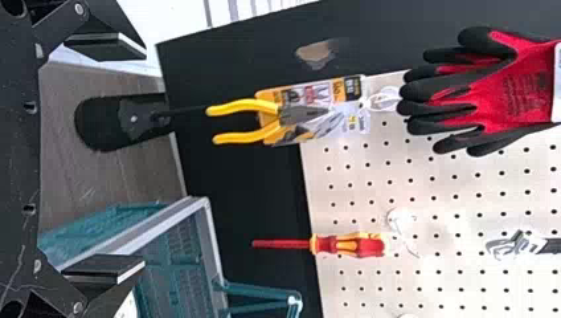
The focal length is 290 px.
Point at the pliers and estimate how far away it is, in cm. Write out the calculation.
Pixel: (285, 115)
Edges: (267, 101), (269, 137)
Apparent span = sqrt((269 - 267)^2 + (137 - 101)^2) = 36 px
Real span ≈ 4.5 cm
Depth = focal length * real span / apparent span = 290 * 4.5 / 36 = 36.2 cm
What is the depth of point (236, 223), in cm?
56.0
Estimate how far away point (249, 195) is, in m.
0.542
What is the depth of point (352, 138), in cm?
42.6
